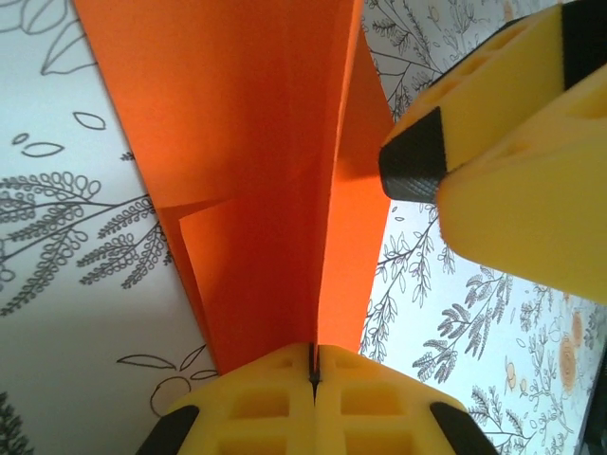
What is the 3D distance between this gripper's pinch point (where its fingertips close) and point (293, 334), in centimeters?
0.9

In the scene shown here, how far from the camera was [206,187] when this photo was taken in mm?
86

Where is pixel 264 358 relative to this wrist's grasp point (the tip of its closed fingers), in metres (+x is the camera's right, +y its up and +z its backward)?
(-0.011, 0.005, 0.012)

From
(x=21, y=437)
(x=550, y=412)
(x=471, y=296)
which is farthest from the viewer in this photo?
(x=550, y=412)

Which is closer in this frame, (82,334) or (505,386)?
(82,334)

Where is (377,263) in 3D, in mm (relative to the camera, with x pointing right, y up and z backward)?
(24, -12, -124)

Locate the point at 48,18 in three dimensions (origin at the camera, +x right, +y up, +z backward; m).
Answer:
(-0.048, 0.039, -0.069)

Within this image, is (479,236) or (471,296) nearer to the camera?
(479,236)

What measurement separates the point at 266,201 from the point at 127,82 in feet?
0.13

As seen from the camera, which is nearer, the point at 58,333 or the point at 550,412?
the point at 58,333

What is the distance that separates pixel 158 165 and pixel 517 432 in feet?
0.72

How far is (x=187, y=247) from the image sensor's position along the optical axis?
81 mm

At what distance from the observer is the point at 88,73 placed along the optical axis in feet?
0.24

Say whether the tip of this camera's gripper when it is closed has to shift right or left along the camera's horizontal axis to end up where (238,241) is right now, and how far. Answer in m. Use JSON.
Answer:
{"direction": "left", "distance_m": 0.018}

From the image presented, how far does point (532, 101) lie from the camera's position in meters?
0.10

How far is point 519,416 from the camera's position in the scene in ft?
0.65

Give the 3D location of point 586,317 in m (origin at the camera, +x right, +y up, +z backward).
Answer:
(0.239, -0.076, -0.312)

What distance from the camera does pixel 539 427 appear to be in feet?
0.71

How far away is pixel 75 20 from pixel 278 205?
0.188ft

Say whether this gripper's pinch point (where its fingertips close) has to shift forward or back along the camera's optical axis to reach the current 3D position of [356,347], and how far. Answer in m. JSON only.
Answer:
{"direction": "forward", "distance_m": 0.020}

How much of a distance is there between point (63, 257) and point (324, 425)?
0.179 ft

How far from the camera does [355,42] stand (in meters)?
0.13

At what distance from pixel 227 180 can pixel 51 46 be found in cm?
4.2

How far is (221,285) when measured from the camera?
8.6 centimetres

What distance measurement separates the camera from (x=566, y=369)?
0.26 m

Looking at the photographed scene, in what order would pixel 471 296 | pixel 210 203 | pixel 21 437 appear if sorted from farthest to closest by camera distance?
pixel 471 296
pixel 210 203
pixel 21 437
